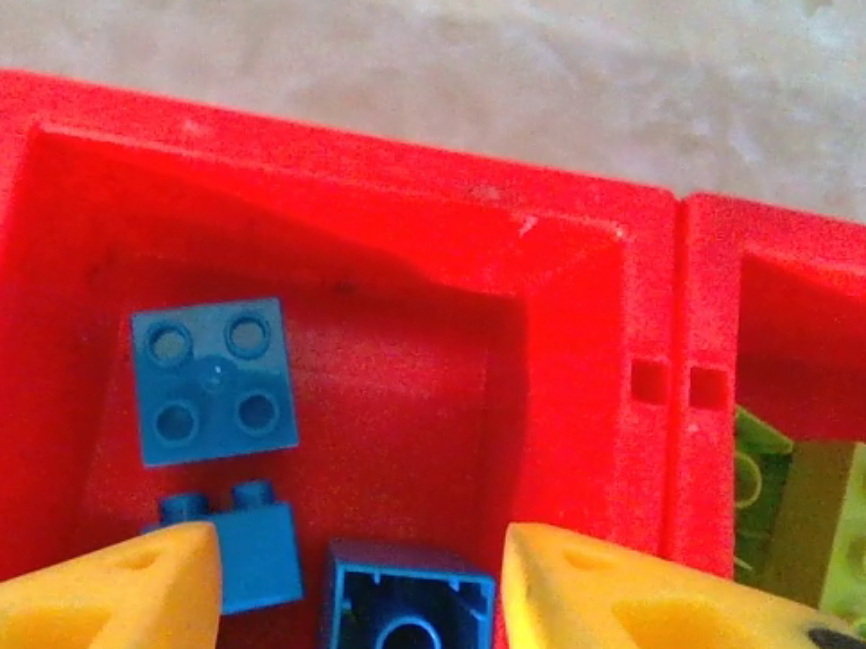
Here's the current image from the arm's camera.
<question>I want a half-size crop that includes the green lego seen at (850,549). Which half do I discard, left or right?</question>
<answer>left</answer>
<question>Suppose the image were accidentally flipped top-to-bottom. On which side of centre would the blue brick seen at (257,527) then be, right or left?</question>
<answer>left</answer>
<question>If the green lego seen at (850,549) had been mistakenly moved to exactly where the blue lego seen at (212,375) is, which way would it need to go back in the image, right or left?</question>
<answer>right</answer>
